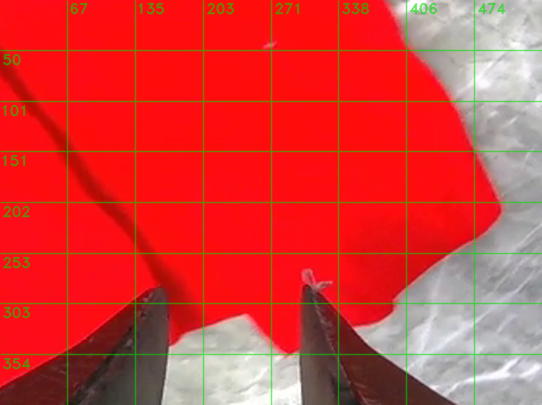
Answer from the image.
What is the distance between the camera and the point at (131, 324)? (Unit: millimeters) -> 117
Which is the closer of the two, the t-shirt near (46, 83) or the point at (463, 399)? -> t-shirt near (46, 83)
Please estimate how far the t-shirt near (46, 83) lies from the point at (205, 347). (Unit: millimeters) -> 109
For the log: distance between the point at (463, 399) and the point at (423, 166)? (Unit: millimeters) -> 92
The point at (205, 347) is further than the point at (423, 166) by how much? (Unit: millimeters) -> 32
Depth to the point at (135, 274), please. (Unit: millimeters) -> 225
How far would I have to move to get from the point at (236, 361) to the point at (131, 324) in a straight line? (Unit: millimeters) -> 127
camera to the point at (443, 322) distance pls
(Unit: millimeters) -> 225
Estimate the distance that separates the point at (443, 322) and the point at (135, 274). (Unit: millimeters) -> 110
